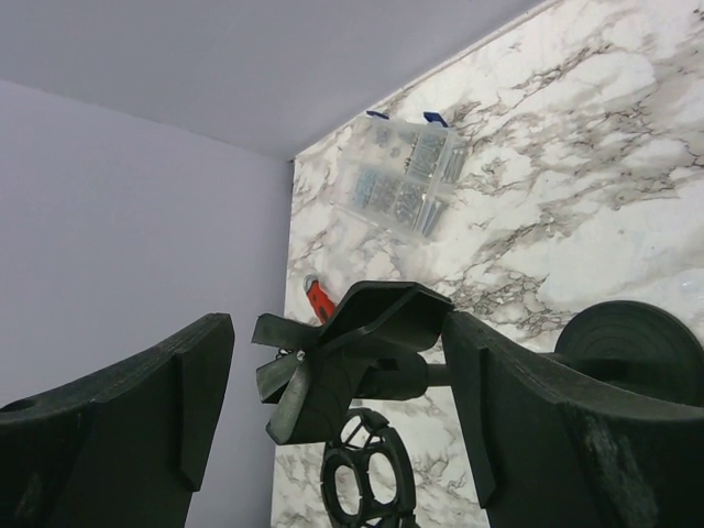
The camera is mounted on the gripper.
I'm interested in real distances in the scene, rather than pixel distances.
Query: Between the spot at (446, 29) and the spot at (642, 96), how far is it?
Result: Approximately 9.5 inches
Query: How far is the spot at (642, 96) from me, looking through this camera?
Result: Approximately 14.3 inches
Query: what is the distance from camera to the spot at (446, 29) minus the distance to the spot at (476, 347)
Result: Approximately 15.7 inches
Query: Pick the nearer of the spot at (271, 175) and the spot at (86, 426).
Result: The spot at (86, 426)
Query: what is distance of the spot at (30, 128) to the camera
Result: Approximately 25.2 inches
